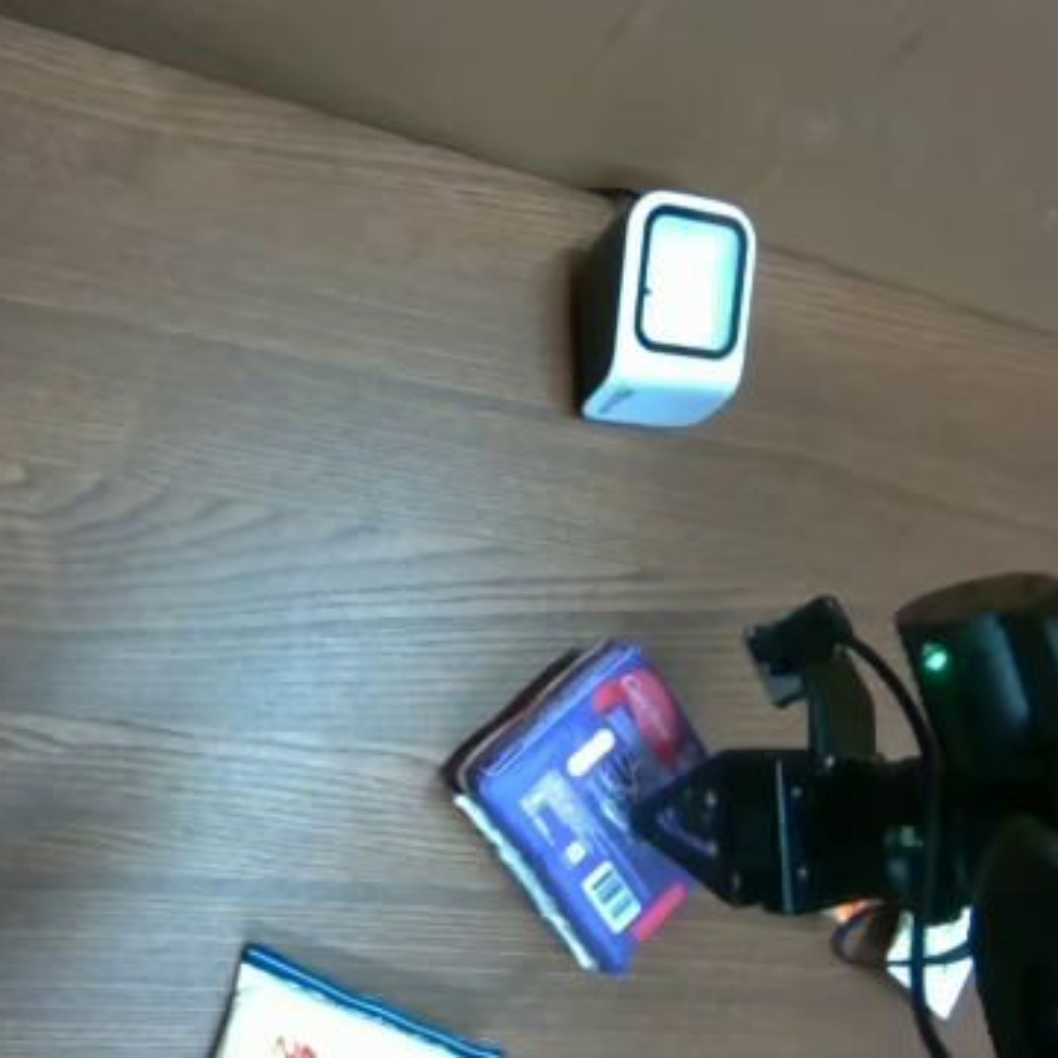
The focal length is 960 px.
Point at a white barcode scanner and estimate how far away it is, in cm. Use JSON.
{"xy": [665, 283], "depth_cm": 55.4}
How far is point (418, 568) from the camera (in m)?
0.546
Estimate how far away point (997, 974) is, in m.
0.090
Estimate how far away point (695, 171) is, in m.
0.622
